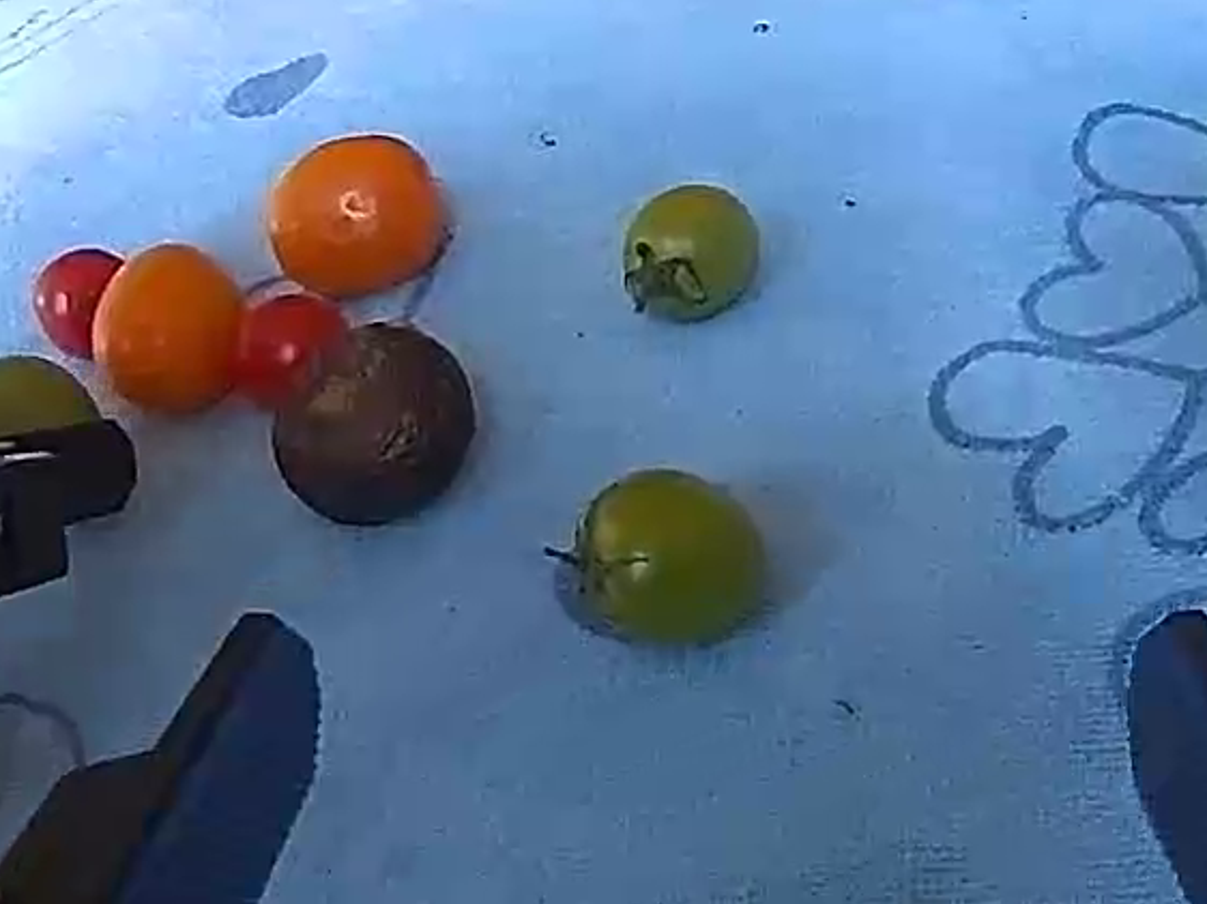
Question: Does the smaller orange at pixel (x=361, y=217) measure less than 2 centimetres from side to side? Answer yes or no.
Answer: No.

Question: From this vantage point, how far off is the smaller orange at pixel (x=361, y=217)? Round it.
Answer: Looks like 12 inches.

